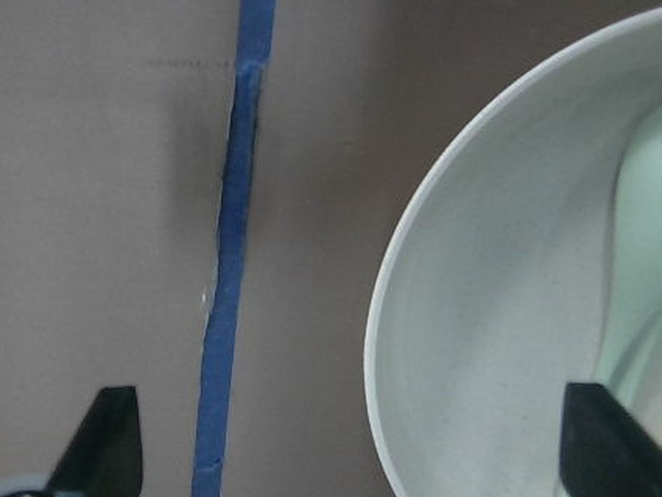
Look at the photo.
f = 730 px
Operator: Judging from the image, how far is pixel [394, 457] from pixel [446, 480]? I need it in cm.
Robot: 3.9 cm
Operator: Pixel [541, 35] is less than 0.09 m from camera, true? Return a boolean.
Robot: False
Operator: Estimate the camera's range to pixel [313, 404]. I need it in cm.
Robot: 24.7 cm
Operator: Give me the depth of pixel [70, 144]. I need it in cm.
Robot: 21.7 cm
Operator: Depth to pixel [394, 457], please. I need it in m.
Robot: 0.222 m
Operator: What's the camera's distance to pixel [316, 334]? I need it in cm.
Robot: 23.9 cm
